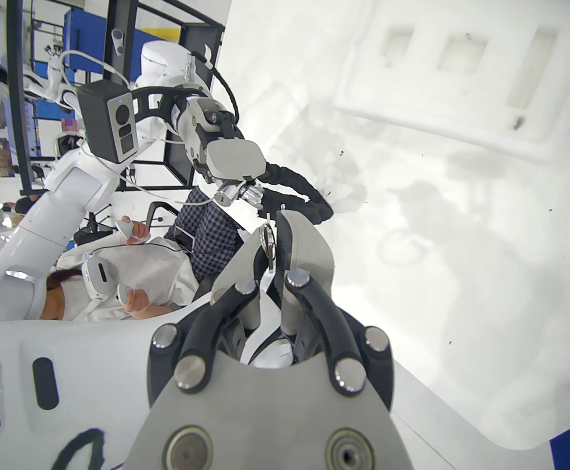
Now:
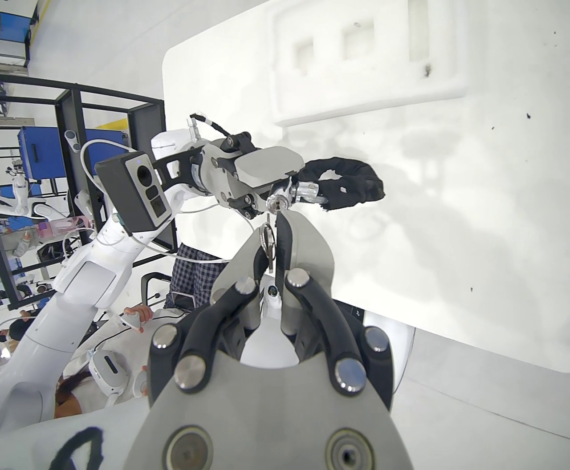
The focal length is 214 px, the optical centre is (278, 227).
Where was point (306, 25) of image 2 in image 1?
[412, 11]
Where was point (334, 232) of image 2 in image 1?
[349, 238]
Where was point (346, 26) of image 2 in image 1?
[456, 33]
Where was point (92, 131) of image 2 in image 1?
[140, 33]
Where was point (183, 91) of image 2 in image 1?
[248, 29]
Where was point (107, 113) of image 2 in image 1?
[161, 20]
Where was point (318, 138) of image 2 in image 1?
[372, 139]
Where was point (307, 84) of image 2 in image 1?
[386, 79]
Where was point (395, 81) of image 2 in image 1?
[480, 118]
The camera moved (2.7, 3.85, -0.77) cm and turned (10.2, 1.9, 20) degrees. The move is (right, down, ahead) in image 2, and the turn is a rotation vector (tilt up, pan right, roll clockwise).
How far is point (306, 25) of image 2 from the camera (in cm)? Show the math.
In image 1: (412, 11)
Lens distortion: too large to triangulate
Depth by eye ≈ 34.2 cm
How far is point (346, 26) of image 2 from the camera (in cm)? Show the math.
In image 1: (456, 33)
Lens distortion: too large to triangulate
Depth by eye ≈ 31.2 cm
